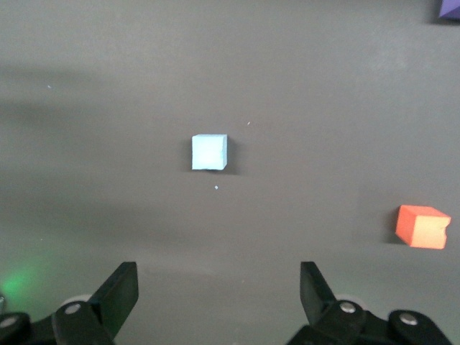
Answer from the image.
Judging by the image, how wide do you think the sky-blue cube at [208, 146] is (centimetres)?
About 6.4 centimetres across.
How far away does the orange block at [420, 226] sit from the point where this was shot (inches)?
Roughly 19.8 inches.
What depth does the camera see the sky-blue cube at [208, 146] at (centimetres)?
Close to 50.8 centimetres.
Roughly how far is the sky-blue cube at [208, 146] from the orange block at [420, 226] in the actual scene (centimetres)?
My estimate is 41.3 centimetres.
